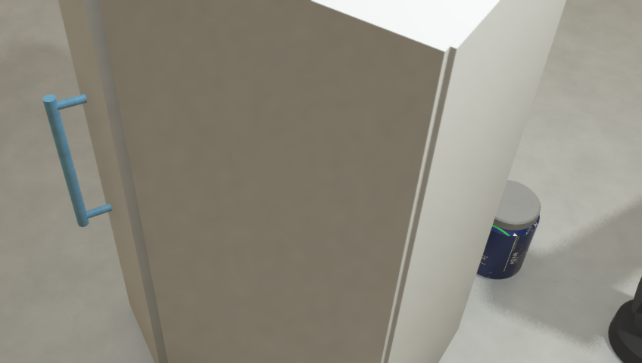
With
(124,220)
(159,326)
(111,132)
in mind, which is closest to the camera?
(111,132)

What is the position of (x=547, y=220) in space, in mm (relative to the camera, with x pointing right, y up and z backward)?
(329, -57, -1057)

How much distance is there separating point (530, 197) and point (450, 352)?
0.220 m

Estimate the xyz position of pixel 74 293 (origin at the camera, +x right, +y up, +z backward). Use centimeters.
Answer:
(-31.4, -14.2, -92.7)

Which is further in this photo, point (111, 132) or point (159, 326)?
point (159, 326)

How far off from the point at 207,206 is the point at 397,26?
0.827ft

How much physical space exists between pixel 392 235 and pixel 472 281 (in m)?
0.405

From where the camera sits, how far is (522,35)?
48.6 centimetres

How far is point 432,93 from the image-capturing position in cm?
37.6

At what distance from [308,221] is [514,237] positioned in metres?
0.478

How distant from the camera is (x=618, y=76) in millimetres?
1315

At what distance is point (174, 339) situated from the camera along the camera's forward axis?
2.483 ft

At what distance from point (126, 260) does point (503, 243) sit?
1.508 ft

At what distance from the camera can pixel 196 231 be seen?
1.955 ft

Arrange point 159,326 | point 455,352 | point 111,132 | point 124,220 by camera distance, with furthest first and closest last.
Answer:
point 455,352 > point 159,326 > point 124,220 > point 111,132

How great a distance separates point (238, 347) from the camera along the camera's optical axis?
0.684 metres

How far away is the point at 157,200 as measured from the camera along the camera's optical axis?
0.601 m

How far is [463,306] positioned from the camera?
864 mm

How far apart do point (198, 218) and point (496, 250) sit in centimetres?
47.7

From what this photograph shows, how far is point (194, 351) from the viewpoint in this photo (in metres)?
0.746

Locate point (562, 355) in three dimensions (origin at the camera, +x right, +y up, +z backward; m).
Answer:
(0.298, -0.215, -0.898)

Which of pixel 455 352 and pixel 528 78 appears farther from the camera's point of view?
pixel 455 352
